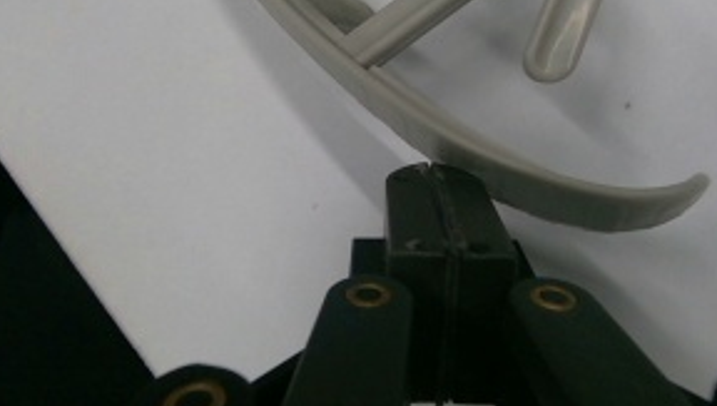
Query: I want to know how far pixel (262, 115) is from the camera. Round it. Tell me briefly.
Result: Along the camera's viewing axis, pixel (262, 115) is 14 cm out.
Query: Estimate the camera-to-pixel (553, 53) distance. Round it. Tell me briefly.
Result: In this image, the depth of pixel (553, 53) is roughly 11 cm.
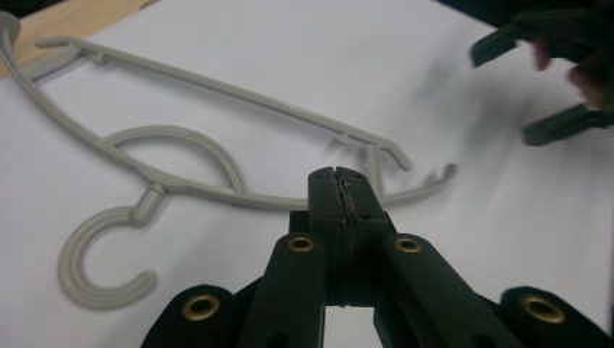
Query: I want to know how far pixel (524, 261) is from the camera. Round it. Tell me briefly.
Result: Along the camera's viewing axis, pixel (524, 261) is 25 cm out.
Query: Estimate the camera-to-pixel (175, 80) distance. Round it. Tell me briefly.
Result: In this image, the depth of pixel (175, 80) is roughly 30 cm.
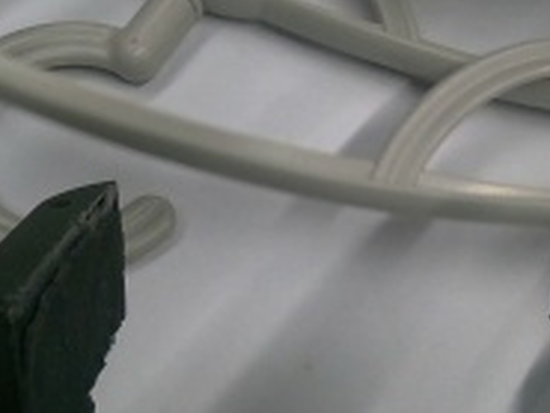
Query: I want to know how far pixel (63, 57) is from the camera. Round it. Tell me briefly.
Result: Along the camera's viewing axis, pixel (63, 57) is 17 cm out.
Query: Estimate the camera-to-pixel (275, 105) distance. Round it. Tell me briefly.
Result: In this image, the depth of pixel (275, 105) is roughly 17 cm.
